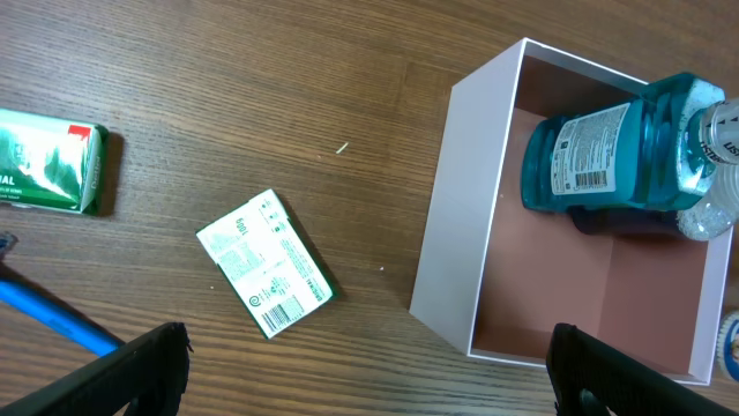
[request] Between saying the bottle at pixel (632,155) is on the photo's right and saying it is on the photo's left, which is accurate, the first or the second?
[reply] the first
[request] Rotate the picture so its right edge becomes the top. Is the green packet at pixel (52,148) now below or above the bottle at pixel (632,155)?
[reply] below
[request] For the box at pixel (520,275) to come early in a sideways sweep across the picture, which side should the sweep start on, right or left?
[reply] right
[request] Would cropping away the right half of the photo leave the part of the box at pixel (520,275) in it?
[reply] no
